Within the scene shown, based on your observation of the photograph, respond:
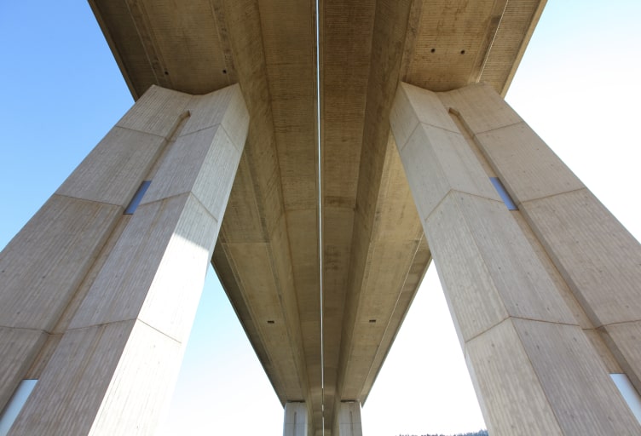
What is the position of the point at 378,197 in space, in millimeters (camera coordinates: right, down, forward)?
(1359, -473, 7902)

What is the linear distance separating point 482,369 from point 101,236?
4395 mm

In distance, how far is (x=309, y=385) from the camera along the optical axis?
20438 mm

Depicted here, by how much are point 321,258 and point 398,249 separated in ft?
9.09

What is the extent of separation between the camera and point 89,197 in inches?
172

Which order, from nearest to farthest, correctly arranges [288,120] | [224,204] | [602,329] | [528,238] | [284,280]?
1. [602,329]
2. [528,238]
3. [224,204]
4. [288,120]
5. [284,280]

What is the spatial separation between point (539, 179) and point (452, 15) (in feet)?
9.92

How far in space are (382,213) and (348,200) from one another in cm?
136

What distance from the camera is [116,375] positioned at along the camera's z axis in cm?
266

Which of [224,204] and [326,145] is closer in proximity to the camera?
[224,204]

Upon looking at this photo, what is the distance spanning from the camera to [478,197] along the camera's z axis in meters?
4.09

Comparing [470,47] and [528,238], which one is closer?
[528,238]

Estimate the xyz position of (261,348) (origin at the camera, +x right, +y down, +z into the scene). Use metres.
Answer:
(-2.56, 5.66, 14.47)

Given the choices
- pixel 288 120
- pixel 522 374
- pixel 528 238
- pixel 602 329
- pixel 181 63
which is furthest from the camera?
pixel 288 120

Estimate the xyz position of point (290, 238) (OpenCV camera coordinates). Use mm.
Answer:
(-934, 644, 10320)

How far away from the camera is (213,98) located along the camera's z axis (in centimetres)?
599

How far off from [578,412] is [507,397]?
463 millimetres

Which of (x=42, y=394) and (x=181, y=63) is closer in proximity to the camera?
(x=42, y=394)

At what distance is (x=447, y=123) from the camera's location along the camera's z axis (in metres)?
5.40

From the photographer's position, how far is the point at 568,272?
11.6ft

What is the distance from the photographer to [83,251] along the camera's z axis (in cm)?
389

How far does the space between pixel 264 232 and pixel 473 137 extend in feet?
18.0

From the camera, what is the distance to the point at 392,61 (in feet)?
19.8
